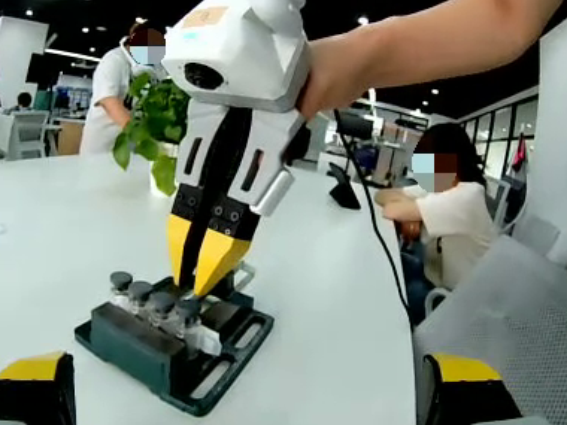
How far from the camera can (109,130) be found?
4.553 ft

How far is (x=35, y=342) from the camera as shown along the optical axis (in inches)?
7.42

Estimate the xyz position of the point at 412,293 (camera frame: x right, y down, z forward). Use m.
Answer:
(0.483, 0.289, 1.076)

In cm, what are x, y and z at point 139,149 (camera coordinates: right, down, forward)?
(-31.8, -14.4, 64.6)

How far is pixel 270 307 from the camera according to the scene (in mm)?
352

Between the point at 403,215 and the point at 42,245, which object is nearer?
the point at 42,245

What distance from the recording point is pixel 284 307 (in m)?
0.359

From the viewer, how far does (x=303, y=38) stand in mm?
164

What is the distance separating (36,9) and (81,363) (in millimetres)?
6377

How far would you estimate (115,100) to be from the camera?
124.8cm

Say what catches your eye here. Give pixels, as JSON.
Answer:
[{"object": "glass vials", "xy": [141, 298]}]

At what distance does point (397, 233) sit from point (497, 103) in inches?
193.46

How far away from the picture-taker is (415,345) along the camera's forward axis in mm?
340

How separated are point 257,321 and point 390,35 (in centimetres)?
29.2

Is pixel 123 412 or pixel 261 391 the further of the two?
pixel 261 391

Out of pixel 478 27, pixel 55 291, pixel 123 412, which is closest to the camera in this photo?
pixel 123 412

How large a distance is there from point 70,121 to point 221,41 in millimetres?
4727

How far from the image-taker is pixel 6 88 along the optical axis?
358.7 centimetres
